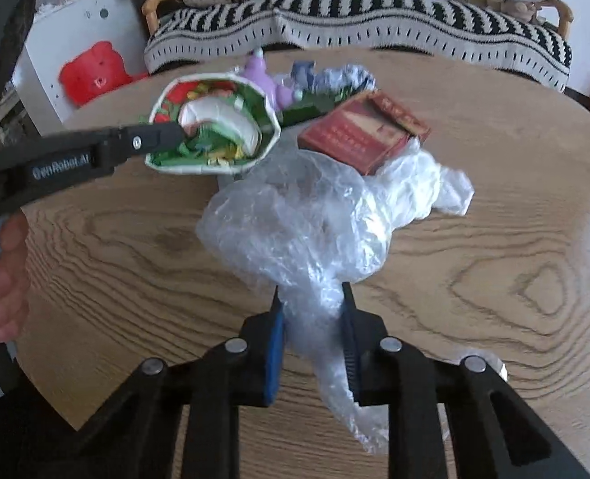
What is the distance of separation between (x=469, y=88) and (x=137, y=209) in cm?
40.1

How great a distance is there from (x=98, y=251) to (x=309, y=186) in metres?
0.20

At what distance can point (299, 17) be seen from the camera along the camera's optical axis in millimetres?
653

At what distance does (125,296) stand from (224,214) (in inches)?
4.71

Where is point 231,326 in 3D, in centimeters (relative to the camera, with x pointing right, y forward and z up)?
(-3.6, 14.8, -4.9)

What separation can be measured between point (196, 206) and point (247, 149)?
0.06m

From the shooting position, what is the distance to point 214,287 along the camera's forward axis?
0.16 m

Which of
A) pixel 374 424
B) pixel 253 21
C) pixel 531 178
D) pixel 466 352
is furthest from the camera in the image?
pixel 253 21

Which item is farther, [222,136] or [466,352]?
[222,136]

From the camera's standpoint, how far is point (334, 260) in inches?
3.94

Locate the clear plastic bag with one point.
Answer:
[312, 218]

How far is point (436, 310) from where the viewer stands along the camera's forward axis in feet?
0.44

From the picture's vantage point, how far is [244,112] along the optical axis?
6.63 inches

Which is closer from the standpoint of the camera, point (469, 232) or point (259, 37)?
point (469, 232)

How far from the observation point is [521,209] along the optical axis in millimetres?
157

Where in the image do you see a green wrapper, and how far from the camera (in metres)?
[221,128], 0.162 metres

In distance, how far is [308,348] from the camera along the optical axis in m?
0.10

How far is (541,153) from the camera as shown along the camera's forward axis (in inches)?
7.28

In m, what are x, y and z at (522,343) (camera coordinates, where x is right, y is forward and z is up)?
(0.128, 0.109, -0.062)
